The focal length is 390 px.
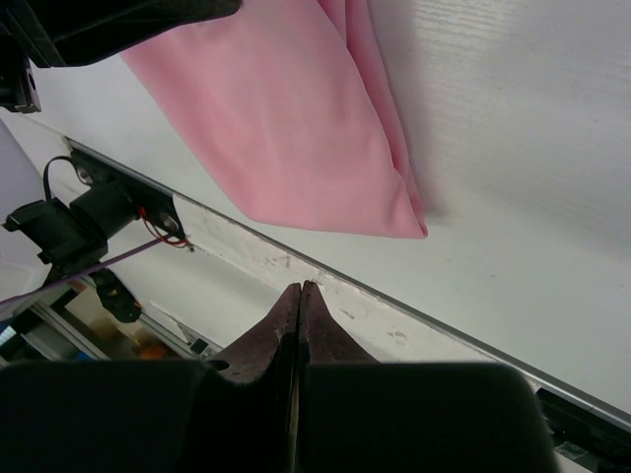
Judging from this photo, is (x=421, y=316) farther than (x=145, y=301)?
No

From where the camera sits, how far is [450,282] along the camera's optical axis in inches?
11.19

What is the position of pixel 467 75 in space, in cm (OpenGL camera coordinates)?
(7.0, 7.6, -17.9)

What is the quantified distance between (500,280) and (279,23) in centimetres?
20.2

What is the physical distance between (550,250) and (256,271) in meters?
0.314

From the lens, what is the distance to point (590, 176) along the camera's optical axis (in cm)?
17.9

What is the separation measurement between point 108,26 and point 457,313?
28.4cm

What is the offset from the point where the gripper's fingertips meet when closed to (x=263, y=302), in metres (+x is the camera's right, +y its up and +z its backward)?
(-0.067, -0.064, -0.373)

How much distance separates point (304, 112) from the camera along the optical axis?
0.687 feet

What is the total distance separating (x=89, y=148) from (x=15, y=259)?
0.176 meters

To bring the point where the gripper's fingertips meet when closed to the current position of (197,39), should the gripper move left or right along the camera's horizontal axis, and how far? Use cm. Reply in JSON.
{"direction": "left", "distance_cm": 6.1}

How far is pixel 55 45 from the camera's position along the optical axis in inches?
5.42

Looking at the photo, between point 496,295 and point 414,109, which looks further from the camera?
point 496,295

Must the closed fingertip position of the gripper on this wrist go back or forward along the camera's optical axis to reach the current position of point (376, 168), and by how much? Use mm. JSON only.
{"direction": "forward", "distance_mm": 68}

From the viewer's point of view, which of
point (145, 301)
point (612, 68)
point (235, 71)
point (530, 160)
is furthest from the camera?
point (145, 301)

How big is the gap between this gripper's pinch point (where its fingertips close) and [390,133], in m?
0.106

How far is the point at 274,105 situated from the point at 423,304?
0.198 meters

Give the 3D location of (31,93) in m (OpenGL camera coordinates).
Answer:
(-0.109, 0.056, -0.146)

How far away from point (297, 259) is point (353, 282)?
0.062m

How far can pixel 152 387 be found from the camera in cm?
3.3

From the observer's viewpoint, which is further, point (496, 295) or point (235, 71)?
point (496, 295)

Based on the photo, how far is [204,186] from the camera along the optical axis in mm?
392

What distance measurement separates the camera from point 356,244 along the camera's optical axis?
317mm

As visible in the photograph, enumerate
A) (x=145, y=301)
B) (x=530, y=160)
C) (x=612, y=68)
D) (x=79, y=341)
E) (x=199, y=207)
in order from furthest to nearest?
(x=79, y=341) → (x=145, y=301) → (x=199, y=207) → (x=530, y=160) → (x=612, y=68)

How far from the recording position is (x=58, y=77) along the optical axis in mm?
410

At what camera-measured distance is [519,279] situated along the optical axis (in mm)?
245

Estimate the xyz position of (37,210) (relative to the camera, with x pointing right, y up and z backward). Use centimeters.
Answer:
(-30.7, 3.2, -42.3)
